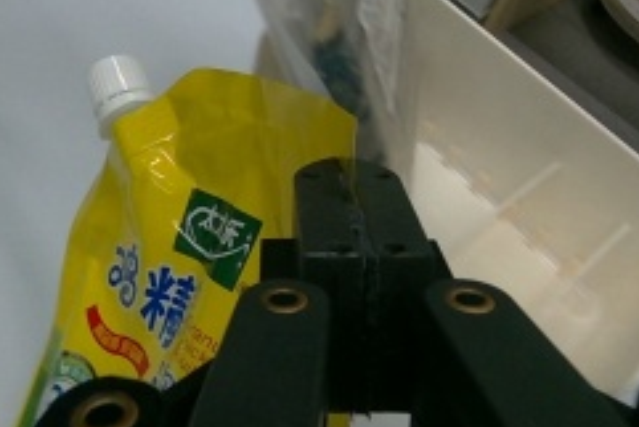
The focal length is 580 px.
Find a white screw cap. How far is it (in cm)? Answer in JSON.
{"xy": [117, 80], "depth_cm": 18.0}
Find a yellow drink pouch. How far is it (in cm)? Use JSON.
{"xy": [186, 200], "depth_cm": 15.8}
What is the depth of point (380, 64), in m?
0.24
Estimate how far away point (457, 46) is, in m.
0.35
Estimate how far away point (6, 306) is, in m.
0.27
